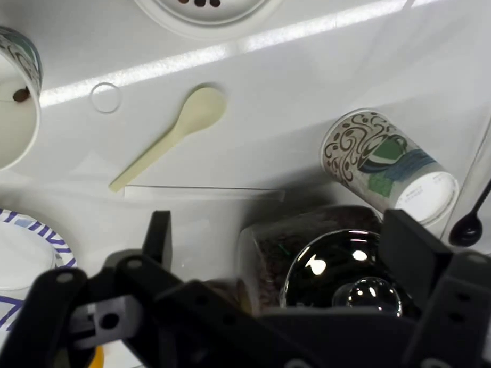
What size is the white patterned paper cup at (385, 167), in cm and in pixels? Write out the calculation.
Real size: about 13.2 cm
Opposite edges: (332, 126), (445, 214)
Size in the image = sqrt((445 - 332)^2 + (214 - 126)^2) = 143 px
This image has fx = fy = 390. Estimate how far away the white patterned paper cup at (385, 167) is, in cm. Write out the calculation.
Distance = focal length * real size / size in the image = 390 * 13.2 / 143 = 36.0 cm
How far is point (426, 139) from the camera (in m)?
0.440
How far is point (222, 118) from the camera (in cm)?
38.1
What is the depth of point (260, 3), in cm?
33.1
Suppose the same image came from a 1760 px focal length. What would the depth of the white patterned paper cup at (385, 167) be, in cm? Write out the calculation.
Distance = focal length * real size / size in the image = 1760 * 13.2 / 143 = 162.5 cm
